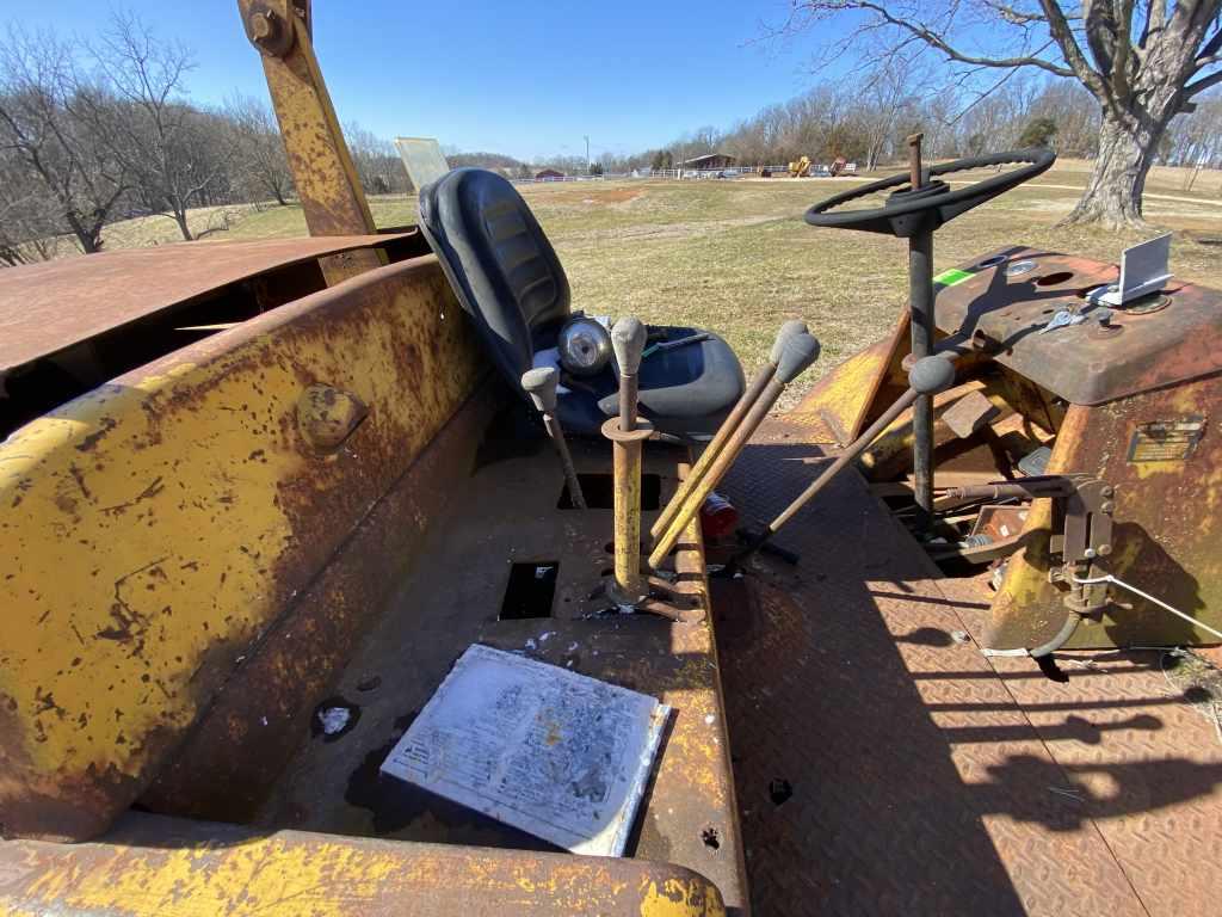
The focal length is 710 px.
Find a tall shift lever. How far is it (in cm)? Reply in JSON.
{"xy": [627, 462], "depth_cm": 102.1}
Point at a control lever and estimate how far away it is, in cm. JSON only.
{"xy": [920, 388], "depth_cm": 107.7}
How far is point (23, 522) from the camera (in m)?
0.73
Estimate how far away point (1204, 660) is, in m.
1.45
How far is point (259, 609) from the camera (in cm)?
98.3
